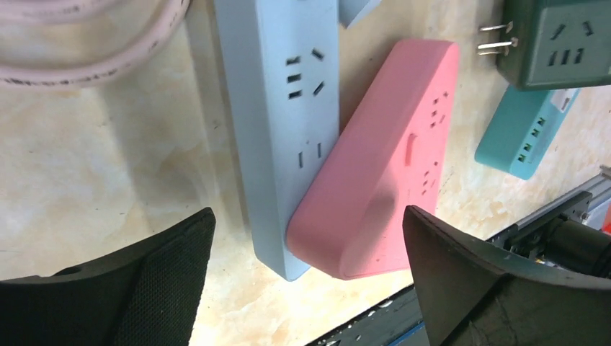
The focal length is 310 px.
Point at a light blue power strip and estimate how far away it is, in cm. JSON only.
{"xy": [531, 111], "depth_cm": 23.8}
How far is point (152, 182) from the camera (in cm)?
14.1
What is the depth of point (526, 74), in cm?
18.7
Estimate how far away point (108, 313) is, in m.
0.07
